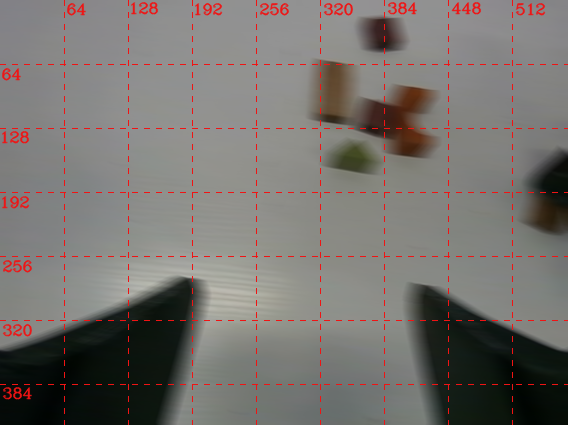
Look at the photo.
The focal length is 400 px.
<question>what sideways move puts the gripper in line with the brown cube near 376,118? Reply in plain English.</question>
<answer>To be in line with the brown cube near 376,118, the fingertips should slide 5.9 cm to the right.</answer>
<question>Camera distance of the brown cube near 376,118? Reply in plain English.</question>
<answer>Measured from the camera, the brown cube near 376,118 is 38.4 cm away.</answer>
